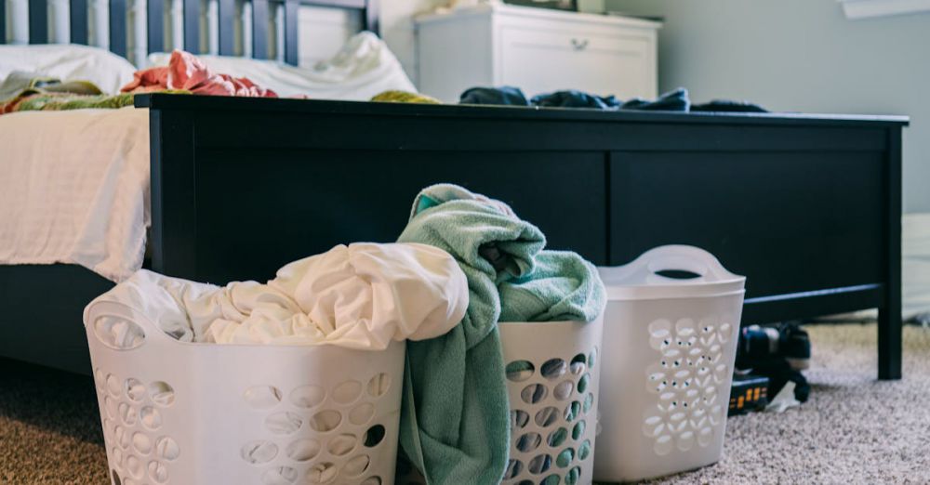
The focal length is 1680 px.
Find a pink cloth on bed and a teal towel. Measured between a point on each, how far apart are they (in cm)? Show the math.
Pink cloth on bed: at (192, 79), depth ≈ 333.2 cm
Teal towel: at (473, 348), depth ≈ 255.1 cm
Difference in the image plane ≈ 73.8 cm
Depth difference = 333.2 − 255.1 = 78.1 cm
Straight-line distance = √(difference in the image plane² + depth difference²) = √(73.8² + 78.1²) = 107.5 cm
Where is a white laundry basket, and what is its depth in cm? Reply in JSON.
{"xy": [240, 408], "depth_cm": 240.8}
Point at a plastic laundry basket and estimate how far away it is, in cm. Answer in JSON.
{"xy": [667, 364], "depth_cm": 289.2}
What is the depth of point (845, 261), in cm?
373.8
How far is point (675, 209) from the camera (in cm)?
337.9
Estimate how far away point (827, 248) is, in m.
3.69
